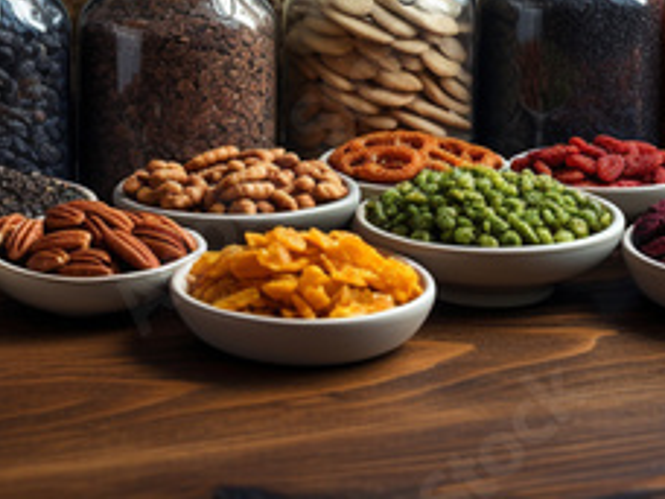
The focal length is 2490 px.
Check the length of the white ceramic bowl @ column 500, row 264. (in centimetres)
Answer:
13 centimeters
Let me know the depth of the white ceramic bowl @ column 500, row 264. (in centimetres)
Answer:
134 centimeters
